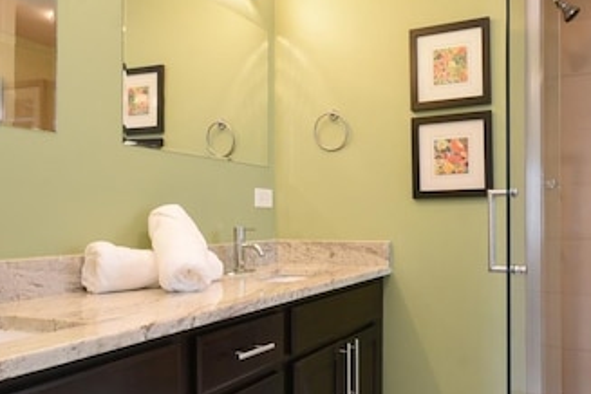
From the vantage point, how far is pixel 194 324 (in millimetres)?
1211

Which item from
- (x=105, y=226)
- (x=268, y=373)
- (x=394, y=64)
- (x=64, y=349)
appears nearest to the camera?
(x=64, y=349)

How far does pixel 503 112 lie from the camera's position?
1.90 metres

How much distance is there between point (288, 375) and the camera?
1.57 metres

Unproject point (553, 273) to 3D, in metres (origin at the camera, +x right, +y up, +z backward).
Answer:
(1.19, -0.35, -2.05)

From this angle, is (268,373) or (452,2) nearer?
(268,373)

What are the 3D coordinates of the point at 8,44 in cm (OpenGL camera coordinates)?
(-75, 41, -156)

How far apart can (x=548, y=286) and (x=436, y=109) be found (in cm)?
92

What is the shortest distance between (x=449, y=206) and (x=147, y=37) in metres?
1.31

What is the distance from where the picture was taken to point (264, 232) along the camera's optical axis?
2.41 meters

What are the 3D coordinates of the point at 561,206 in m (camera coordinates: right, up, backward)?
(1.56, -0.06, -2.62)

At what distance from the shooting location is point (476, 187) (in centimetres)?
194

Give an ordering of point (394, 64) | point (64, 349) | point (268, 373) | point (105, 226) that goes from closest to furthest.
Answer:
point (64, 349)
point (268, 373)
point (105, 226)
point (394, 64)

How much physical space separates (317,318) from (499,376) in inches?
33.8

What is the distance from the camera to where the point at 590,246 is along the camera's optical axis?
103 inches

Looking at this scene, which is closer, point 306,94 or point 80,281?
point 80,281

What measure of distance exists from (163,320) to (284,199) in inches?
54.0

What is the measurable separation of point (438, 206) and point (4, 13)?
1.56 m

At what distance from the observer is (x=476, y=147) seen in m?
1.95

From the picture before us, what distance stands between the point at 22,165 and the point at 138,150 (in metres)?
0.38

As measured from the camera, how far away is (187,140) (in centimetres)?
207

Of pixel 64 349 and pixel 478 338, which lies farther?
pixel 478 338

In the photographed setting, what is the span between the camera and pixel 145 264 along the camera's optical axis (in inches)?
65.2
